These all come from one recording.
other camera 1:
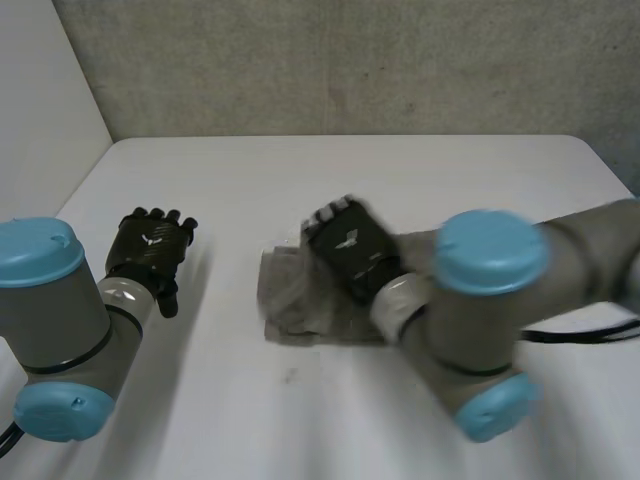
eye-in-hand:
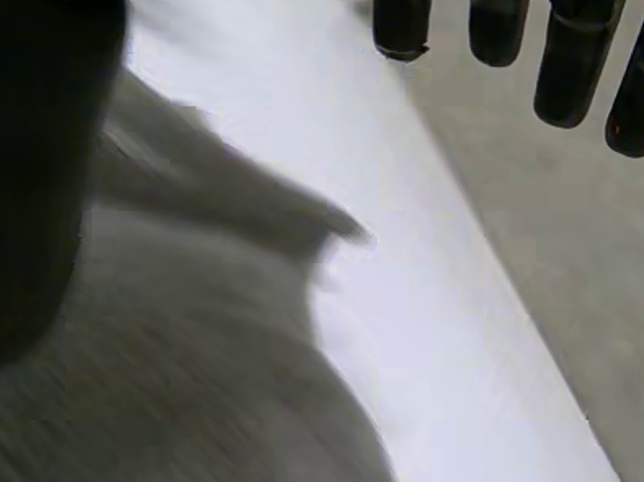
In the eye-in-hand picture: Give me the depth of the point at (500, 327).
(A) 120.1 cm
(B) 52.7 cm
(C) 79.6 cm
B

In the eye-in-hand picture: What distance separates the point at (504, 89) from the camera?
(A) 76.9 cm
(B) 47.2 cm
A

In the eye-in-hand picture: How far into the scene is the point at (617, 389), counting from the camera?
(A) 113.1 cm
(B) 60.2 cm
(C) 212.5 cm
B

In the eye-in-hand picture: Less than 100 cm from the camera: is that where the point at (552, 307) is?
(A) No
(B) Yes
B

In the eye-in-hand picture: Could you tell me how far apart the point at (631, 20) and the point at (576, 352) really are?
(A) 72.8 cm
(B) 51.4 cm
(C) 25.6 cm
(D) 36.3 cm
D

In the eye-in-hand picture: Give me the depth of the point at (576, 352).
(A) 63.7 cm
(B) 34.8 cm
A

